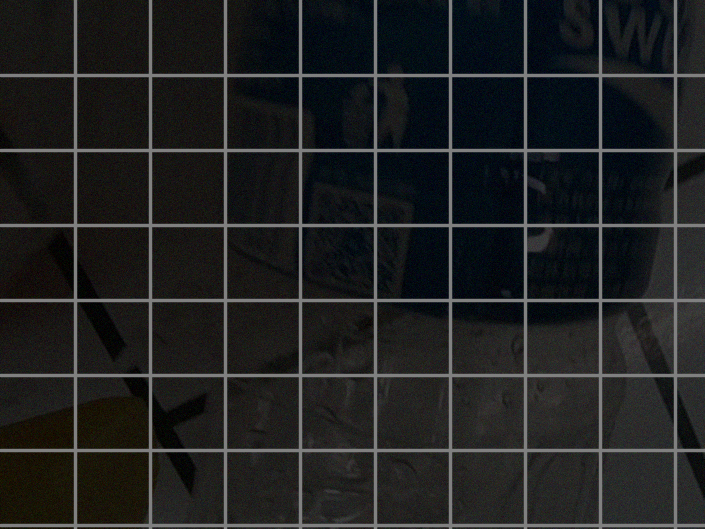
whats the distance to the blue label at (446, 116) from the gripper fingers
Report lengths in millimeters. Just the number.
48
